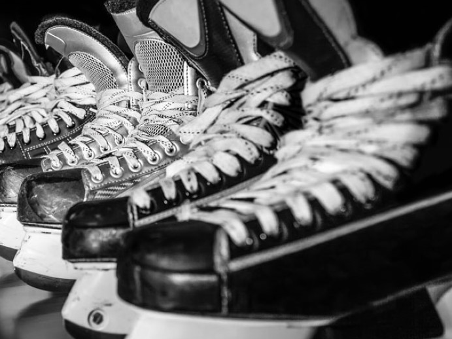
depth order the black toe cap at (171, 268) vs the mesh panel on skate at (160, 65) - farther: The mesh panel on skate.
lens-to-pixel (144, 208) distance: 72.6 cm.
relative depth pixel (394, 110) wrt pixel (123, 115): -38.1 cm.
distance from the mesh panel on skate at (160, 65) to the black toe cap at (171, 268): 34.2 cm.
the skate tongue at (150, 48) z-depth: 93.2 cm.
